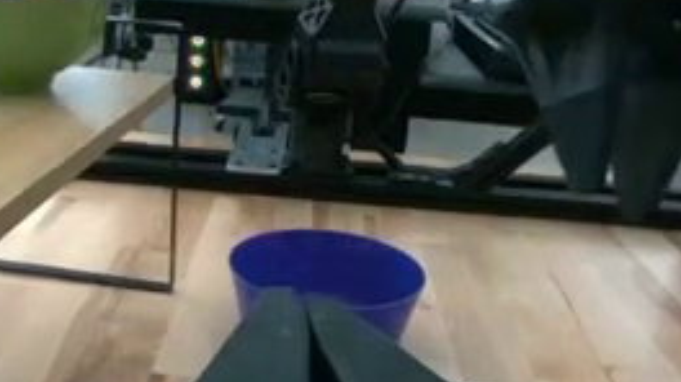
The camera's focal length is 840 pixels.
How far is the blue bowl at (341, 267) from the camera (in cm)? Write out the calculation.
Real size ≈ 11.9 cm
Edge pixels: (231, 264), (420, 294)
Size in the image = sqrt((420 - 231)^2 + (294 - 264)^2) = 191 px
Distance from the camera = focal length * real size / size in the image = 840 * 11.9 / 191 = 52.3 cm
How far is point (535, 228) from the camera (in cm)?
75.7
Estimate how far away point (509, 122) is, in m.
1.075
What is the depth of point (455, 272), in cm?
65.5
